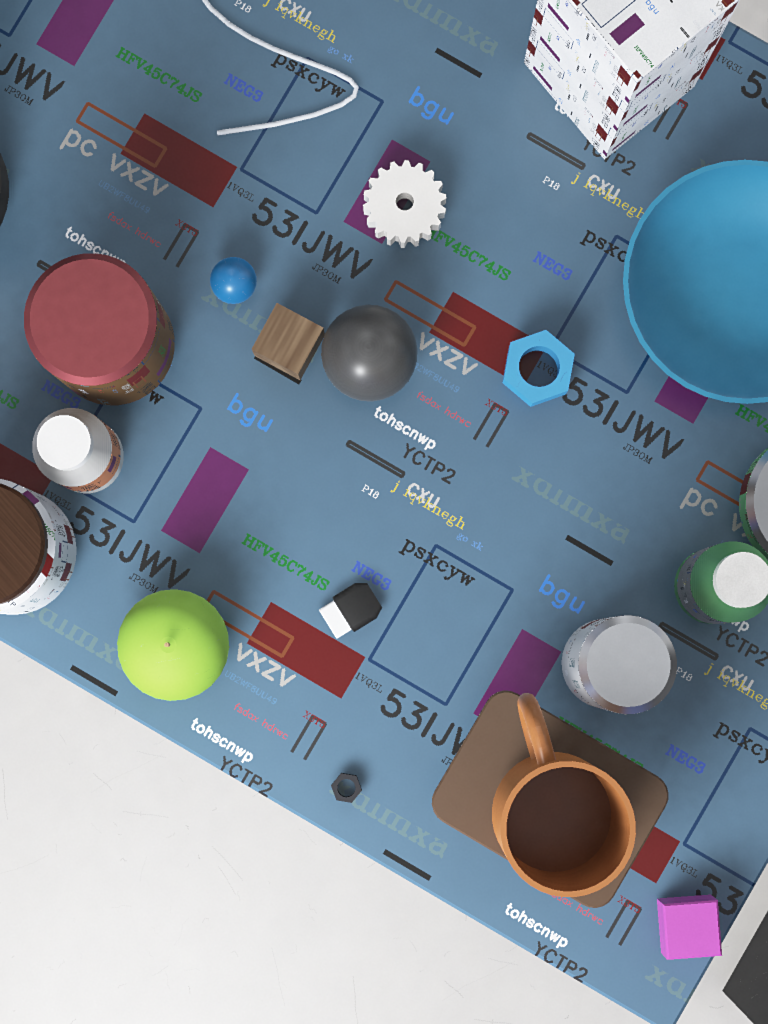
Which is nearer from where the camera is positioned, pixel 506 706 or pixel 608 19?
pixel 608 19

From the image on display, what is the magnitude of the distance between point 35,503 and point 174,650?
0.12 meters

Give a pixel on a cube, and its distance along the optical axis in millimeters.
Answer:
(689,927), 1307 millimeters

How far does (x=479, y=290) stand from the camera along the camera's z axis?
1362 mm

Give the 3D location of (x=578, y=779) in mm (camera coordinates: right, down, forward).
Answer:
(109, 150, 1269)

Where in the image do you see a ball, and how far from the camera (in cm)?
[369,353], 130.4 cm

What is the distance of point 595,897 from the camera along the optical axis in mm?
1269

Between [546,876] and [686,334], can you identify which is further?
[686,334]

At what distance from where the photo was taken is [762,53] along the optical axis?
137.0 cm

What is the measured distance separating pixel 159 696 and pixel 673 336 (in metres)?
0.37

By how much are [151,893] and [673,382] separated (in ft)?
3.36

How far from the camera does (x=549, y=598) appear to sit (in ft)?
4.43

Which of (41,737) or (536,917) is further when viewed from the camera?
(41,737)

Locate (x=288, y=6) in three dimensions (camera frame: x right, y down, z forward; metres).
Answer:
(-0.058, -0.307, 1.374)

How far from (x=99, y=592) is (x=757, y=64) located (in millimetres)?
508

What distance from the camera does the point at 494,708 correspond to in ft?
4.18

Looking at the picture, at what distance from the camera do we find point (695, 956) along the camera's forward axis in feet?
4.29

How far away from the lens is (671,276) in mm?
1358

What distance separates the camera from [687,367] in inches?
52.86
